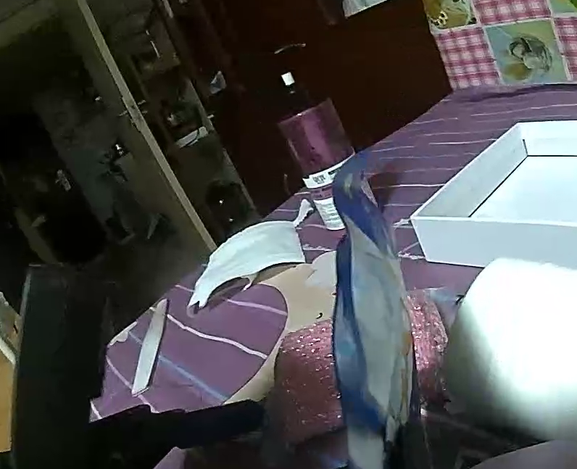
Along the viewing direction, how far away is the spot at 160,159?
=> 7.0 ft
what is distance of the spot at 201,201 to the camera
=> 8.7 ft
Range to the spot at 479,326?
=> 0.5 ft
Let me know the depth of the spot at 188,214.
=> 7.4 ft
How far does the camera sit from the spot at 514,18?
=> 1.9 ft
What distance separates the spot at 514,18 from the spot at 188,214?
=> 6.2 ft
